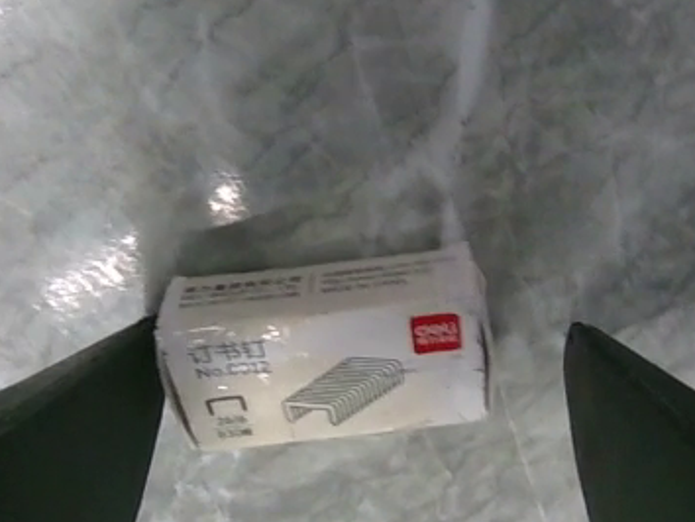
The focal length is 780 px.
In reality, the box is 3.2 cm wide.
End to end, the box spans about 5.6 cm.
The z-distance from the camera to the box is 13.1 cm.
